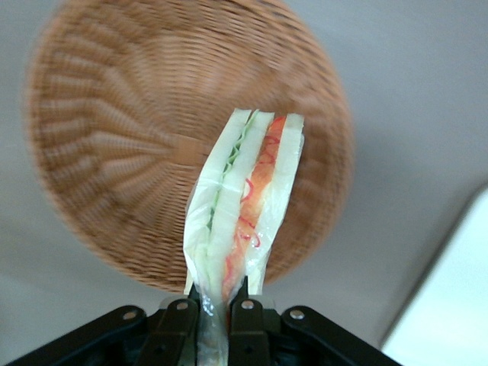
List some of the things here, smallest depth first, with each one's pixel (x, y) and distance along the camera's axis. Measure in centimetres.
1. brown wicker basket: [128, 101]; 29.5 cm
2. white rectangular object: [445, 323]; 33.8 cm

